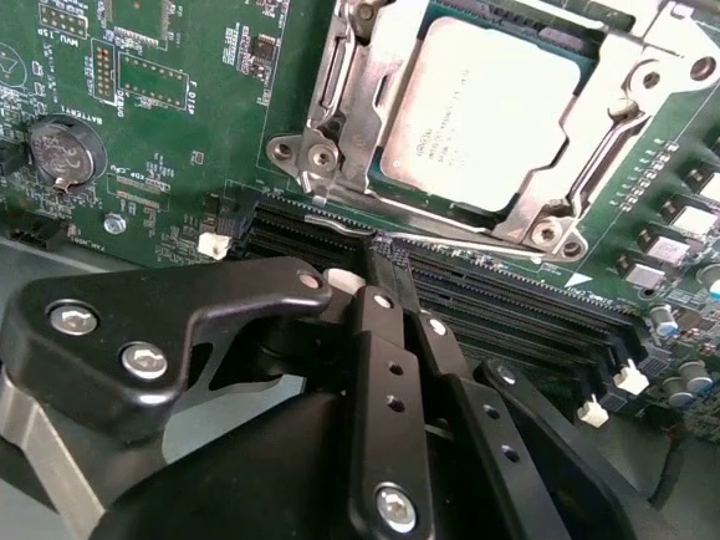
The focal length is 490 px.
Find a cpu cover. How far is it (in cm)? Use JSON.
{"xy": [616, 123], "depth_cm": 12.6}
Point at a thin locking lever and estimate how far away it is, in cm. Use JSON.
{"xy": [602, 157], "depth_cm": 13.0}
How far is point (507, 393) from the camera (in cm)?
11.4
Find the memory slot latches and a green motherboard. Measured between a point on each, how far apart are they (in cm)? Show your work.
Memory slot latches: pixel (626, 372), depth ≈ 16.0 cm
Green motherboard: pixel (156, 136), depth ≈ 15.1 cm
Offset in the image plane ≈ 16.8 cm
Depth offset = 16.0 − 15.1 = 0.9 cm
Distance = √(offset in the image plane² + depth offset²) = √(16.8² + 0.9²) = 16.8 cm
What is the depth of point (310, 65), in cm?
13.1
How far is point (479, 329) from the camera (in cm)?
17.8
